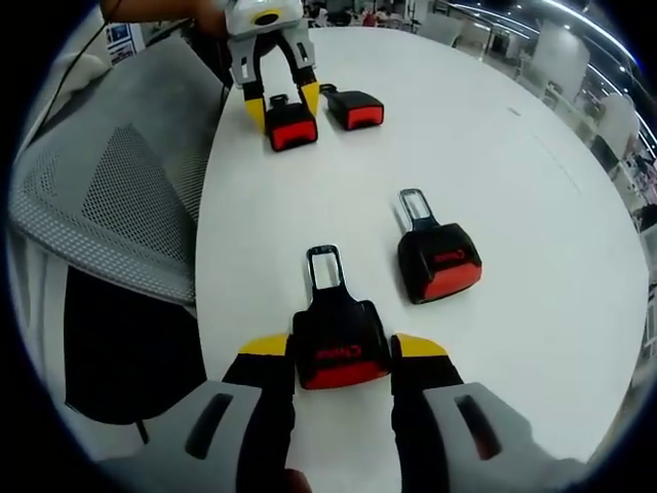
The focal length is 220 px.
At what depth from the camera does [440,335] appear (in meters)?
0.129

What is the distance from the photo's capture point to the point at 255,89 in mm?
183

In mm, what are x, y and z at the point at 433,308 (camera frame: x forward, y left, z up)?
(139, -71, -44)

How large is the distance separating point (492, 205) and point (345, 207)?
6.40 inches

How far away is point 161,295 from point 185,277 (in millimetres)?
30

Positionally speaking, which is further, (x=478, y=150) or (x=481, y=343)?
(x=478, y=150)

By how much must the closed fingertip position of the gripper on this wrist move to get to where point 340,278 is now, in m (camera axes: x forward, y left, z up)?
(0.015, 0.000, 0.041)

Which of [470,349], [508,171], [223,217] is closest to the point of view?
[470,349]

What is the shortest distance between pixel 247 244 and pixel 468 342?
0.185 metres

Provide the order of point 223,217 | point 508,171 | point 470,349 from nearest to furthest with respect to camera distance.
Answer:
point 470,349
point 223,217
point 508,171

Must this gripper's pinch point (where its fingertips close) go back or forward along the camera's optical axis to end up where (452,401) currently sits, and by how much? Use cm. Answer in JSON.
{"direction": "back", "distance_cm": 7.7}

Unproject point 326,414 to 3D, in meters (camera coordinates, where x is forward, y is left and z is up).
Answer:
(0.106, 0.004, -0.105)

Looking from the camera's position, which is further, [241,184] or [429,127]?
[429,127]

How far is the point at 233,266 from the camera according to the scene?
0.509 feet

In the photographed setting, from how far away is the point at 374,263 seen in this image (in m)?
0.156

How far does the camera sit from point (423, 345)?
3.56 inches

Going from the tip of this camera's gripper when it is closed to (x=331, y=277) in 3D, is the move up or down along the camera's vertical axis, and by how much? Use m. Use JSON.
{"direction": "up", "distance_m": 0.041}

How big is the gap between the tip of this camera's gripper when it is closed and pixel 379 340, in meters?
0.027

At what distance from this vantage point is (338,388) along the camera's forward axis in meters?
0.114

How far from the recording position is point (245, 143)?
23.3 centimetres

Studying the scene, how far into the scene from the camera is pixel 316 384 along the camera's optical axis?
10.3 centimetres

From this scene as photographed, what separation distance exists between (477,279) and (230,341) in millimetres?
178

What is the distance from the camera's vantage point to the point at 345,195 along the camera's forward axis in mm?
188

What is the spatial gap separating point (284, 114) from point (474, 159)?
24.2cm

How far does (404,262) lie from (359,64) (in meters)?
0.487

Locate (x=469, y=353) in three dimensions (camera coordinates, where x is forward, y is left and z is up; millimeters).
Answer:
(121, -98, -78)

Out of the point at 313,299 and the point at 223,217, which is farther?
the point at 223,217
